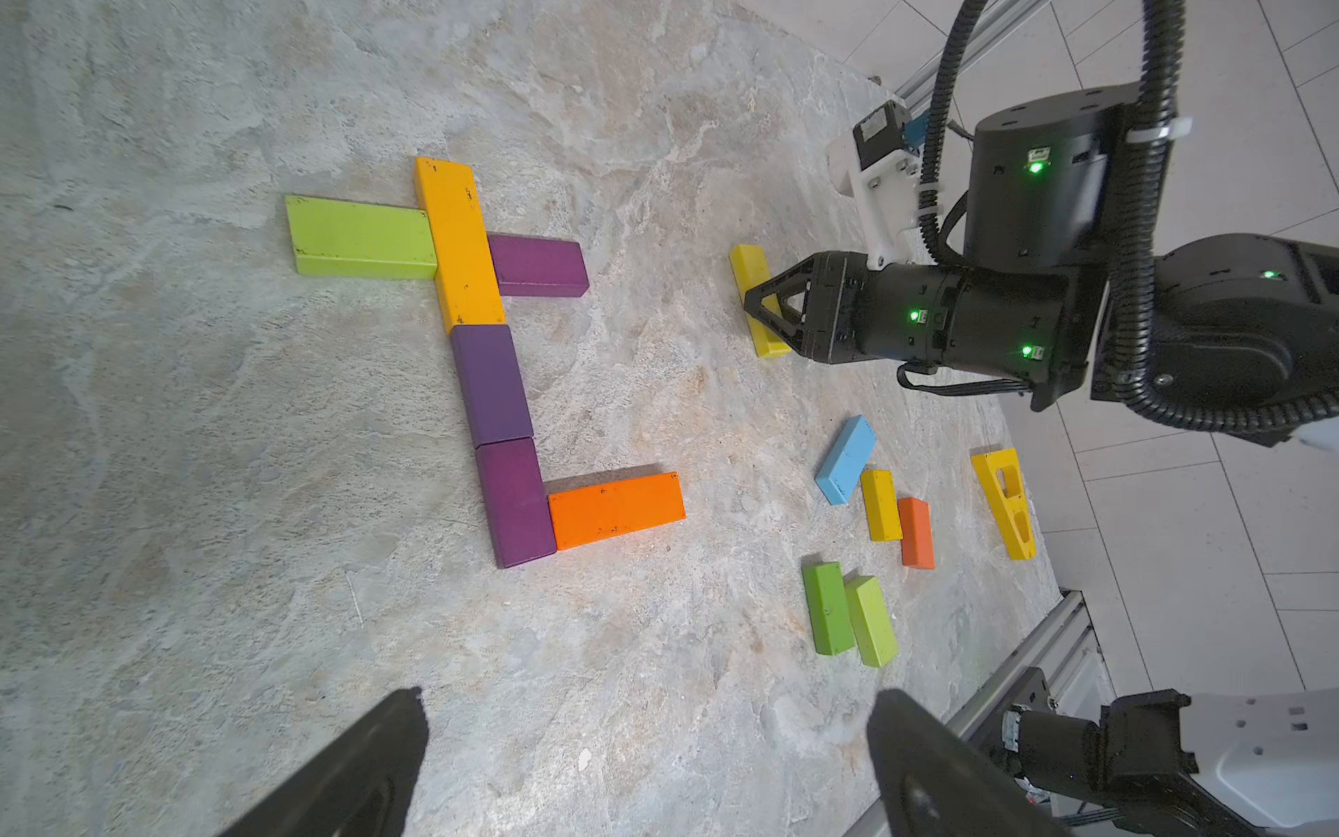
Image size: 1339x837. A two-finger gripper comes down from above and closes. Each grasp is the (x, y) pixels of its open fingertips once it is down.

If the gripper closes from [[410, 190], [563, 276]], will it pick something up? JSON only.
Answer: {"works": false, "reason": "finger_hits_object"}

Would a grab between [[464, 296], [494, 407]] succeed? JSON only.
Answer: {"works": false, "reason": "too_narrow"}

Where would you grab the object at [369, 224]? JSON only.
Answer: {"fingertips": [[434, 394], [531, 364]]}

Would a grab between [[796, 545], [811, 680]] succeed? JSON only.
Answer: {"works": false, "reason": "slips"}

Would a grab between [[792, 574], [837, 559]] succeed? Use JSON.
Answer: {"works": true}

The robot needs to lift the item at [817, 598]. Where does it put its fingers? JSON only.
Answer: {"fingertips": [[813, 552], [831, 663]]}

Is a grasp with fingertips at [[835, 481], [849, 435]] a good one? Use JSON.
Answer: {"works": false, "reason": "too_narrow"}

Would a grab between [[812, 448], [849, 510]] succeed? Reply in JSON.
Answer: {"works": true}

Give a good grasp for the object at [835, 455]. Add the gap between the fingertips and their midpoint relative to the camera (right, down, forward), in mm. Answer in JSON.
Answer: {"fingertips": [[822, 426], [859, 493]], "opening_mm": 65, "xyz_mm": [163, 17, 403]}

